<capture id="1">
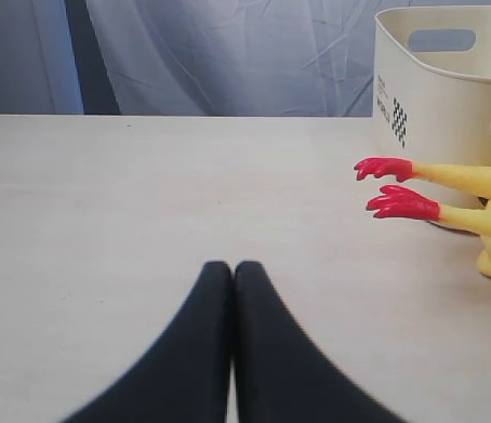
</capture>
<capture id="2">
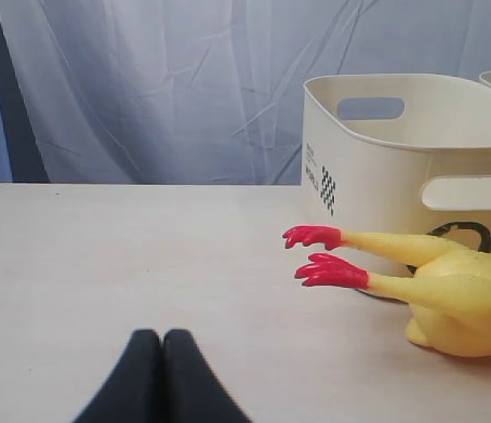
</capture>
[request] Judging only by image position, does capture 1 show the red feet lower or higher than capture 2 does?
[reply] higher
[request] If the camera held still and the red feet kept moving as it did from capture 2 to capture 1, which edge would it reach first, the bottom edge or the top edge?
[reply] the top edge
